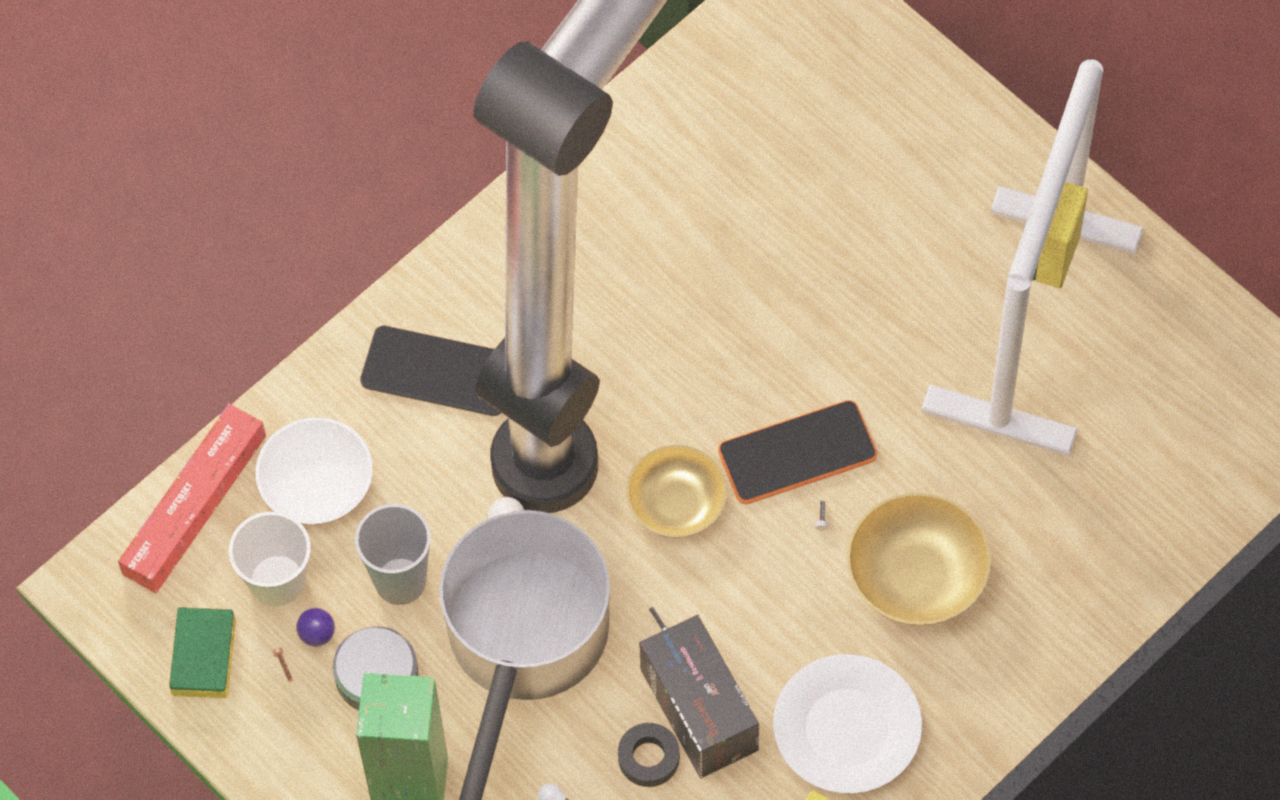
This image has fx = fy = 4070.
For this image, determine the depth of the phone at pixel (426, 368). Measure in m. about 4.27m
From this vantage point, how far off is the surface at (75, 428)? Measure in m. about 5.22m
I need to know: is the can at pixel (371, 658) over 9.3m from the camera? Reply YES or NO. NO
